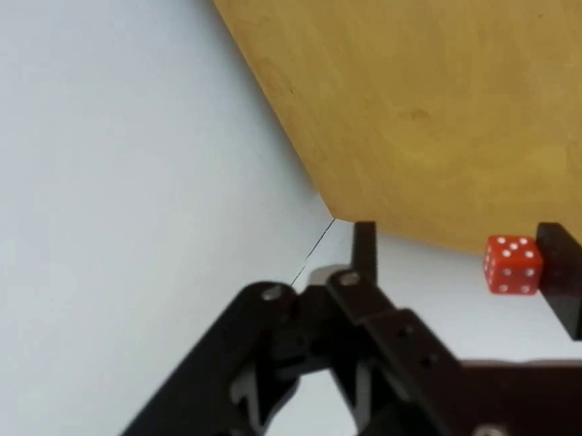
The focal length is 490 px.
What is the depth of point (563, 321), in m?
0.144
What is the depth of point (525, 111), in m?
0.350
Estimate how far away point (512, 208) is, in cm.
43.8
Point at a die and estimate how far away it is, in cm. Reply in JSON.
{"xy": [513, 265], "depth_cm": 15.5}
